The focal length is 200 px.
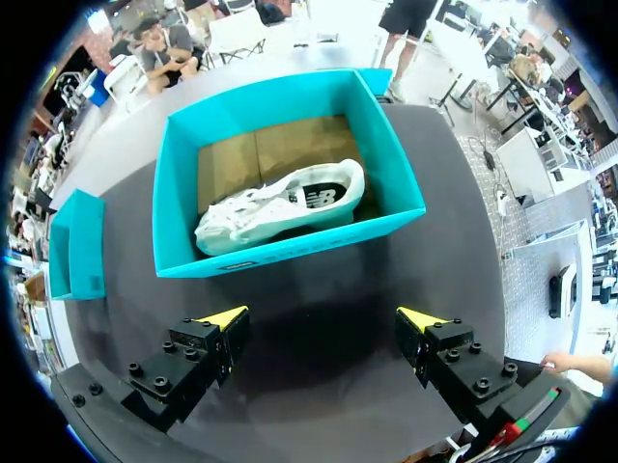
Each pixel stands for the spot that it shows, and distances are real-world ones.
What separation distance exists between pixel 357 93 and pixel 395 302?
40.4 cm

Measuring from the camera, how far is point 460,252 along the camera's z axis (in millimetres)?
377

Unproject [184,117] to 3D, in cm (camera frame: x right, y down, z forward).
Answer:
(-26.4, -23.0, 27.1)

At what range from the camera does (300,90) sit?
0.32 metres

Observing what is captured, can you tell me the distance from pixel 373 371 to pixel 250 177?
45.4 cm

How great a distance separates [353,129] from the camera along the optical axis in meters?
0.39

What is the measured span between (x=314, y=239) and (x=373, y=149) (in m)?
0.21

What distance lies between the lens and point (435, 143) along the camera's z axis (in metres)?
0.43

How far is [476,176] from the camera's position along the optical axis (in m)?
1.32

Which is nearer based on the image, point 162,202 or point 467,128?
point 162,202

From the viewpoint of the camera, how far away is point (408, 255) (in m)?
0.37

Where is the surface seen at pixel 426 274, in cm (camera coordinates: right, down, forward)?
(20.6, 7.4, 36.5)

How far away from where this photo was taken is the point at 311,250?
12.57 inches

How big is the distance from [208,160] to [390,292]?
0.47 metres

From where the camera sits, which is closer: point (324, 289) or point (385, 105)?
point (324, 289)

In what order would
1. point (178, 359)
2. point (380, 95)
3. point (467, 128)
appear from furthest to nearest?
point (467, 128) > point (380, 95) > point (178, 359)

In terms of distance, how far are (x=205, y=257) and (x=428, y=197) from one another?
18.60 inches

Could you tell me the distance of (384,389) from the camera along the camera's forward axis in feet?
1.05

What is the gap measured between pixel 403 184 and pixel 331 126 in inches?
9.30

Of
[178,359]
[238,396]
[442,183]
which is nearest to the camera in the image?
[178,359]

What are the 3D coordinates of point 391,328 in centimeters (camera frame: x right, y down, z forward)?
(13.0, 17.4, 34.4)

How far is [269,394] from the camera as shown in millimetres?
307

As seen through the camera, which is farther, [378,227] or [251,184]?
[251,184]
